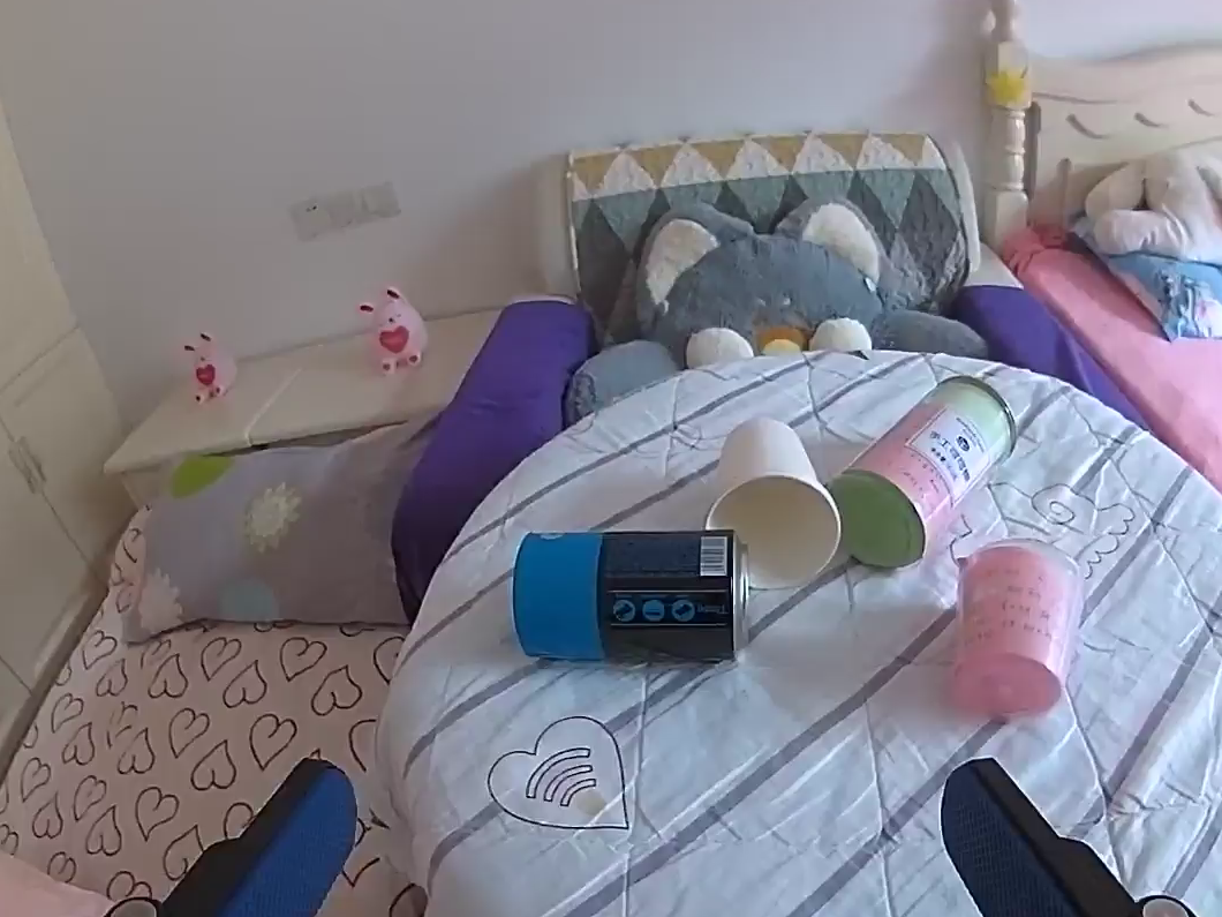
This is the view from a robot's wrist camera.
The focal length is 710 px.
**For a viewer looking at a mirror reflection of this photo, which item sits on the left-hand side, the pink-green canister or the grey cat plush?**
the pink-green canister

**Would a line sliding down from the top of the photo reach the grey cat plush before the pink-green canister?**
yes

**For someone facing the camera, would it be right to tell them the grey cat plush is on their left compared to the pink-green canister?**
no

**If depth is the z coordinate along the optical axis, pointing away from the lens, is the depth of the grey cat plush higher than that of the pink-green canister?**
yes

